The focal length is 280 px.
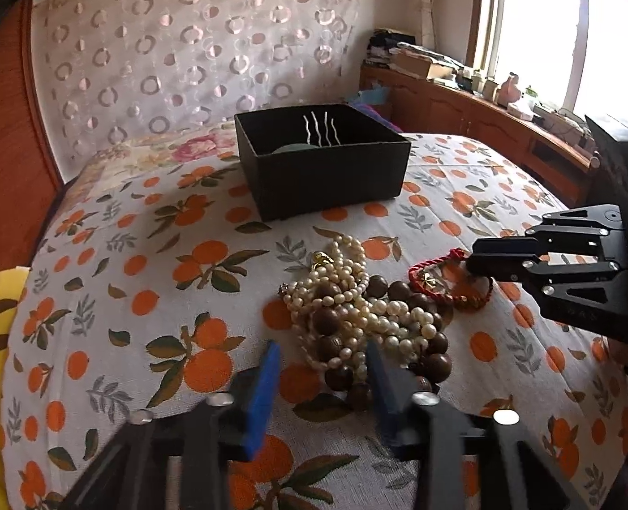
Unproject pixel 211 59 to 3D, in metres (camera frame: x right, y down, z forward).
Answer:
(-0.714, -1.371, 1.457)

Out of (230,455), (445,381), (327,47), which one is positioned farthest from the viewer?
(327,47)

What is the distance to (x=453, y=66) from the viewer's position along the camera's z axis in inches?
52.37

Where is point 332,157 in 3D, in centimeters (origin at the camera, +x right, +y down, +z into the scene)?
(1.3, -7.1, 19.1)

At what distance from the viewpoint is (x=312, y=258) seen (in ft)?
0.578

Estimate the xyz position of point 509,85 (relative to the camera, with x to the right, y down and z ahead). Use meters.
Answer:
(1.067, -0.987, 1.032)

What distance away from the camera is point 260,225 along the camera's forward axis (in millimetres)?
210

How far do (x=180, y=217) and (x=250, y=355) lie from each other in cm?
14.6

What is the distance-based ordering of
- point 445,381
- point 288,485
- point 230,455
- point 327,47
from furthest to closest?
point 327,47, point 445,381, point 288,485, point 230,455

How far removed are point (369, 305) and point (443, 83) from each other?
181.7 centimetres

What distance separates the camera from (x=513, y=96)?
105.4 cm

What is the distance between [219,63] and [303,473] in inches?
83.77

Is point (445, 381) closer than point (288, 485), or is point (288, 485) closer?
point (288, 485)

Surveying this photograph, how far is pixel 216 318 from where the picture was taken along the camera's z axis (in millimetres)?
150

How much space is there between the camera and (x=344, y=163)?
19.8cm

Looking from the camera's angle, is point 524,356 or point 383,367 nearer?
point 383,367

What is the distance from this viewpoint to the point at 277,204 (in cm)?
20.4

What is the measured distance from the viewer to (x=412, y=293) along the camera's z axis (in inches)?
6.09

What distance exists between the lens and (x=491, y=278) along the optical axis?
17.0cm

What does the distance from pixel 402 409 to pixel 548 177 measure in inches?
54.57

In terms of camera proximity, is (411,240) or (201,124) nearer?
(411,240)

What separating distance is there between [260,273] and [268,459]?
11.2cm

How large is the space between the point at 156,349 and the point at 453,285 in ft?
0.635
